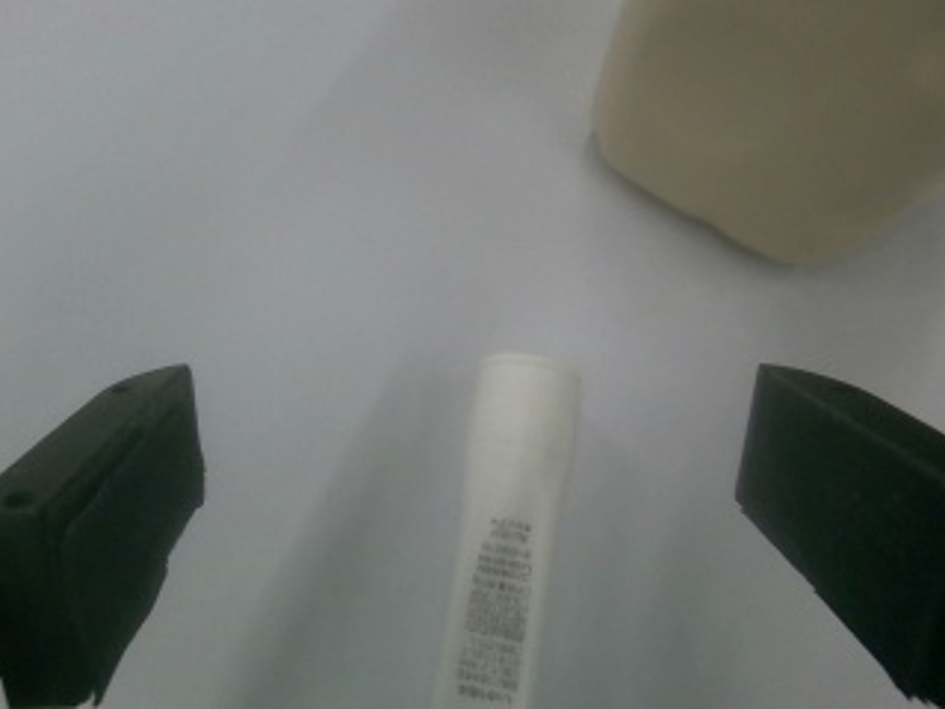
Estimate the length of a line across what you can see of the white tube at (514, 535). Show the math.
True size: about 1.9 cm
Endpoints: (462, 528), (550, 541)
Size in the image = sqrt((550 - 462)^2 + (541 - 528)^2) = 89 px
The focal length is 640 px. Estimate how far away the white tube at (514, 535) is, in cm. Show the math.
Depth = focal length * true size / size in the image = 640 * 1.9 / 89 = 13.7 cm
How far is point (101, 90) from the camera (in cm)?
20.1
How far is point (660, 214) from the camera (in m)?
0.184
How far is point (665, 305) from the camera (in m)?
0.175
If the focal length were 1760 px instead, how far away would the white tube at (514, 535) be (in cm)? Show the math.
Depth = focal length * true size / size in the image = 1760 * 1.9 / 89 = 37.6 cm
